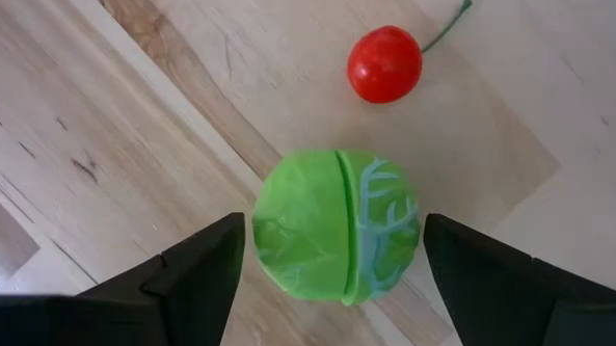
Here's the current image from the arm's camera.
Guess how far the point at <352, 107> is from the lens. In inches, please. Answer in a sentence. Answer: The point at <352, 107> is at a depth of 5.1 inches.
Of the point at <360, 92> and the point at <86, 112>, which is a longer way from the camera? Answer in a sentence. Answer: Depth comparison of the point at <360, 92> and the point at <86, 112>: the farther is the point at <86, 112>.
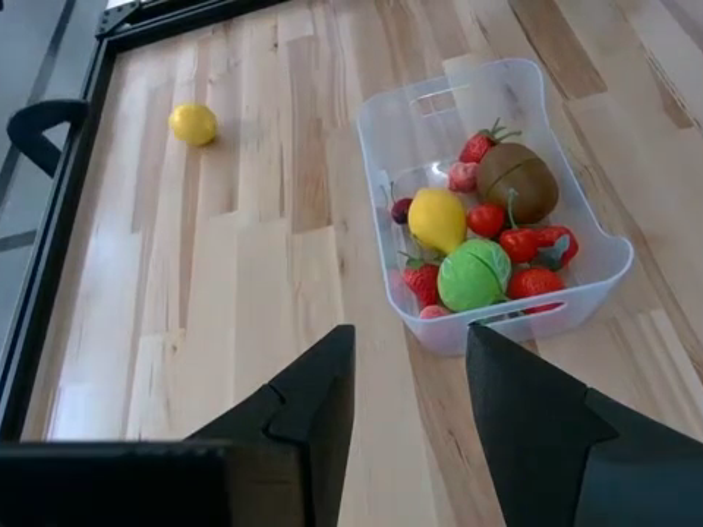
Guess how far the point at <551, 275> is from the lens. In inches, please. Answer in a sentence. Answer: The point at <551, 275> is at a depth of 11.7 inches.
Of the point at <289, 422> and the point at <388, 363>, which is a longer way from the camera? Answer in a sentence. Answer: Depth comparison of the point at <289, 422> and the point at <388, 363>: the farther is the point at <388, 363>.
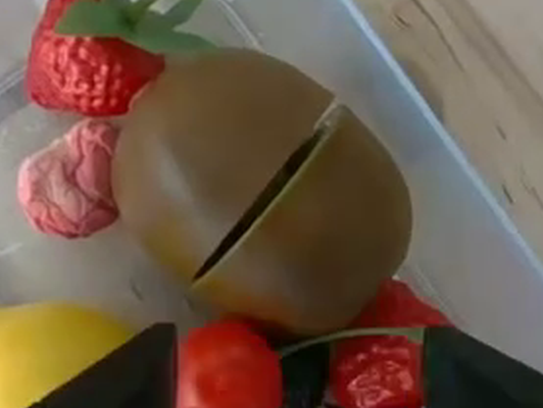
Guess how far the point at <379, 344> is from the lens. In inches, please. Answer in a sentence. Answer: The point at <379, 344> is at a depth of 5.2 inches.
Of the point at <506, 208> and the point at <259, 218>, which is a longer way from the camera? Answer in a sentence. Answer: Depth comparison of the point at <506, 208> and the point at <259, 218>: the farther is the point at <506, 208>.
